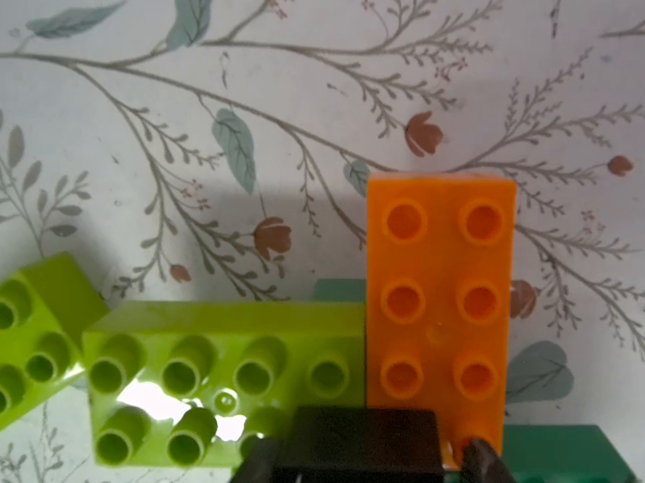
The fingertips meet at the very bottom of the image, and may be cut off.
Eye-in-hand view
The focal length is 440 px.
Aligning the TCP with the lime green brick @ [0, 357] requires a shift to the left.
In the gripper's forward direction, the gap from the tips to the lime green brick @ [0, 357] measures 3.0 centimetres.
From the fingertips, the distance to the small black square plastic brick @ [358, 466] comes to 1.7 centimetres.
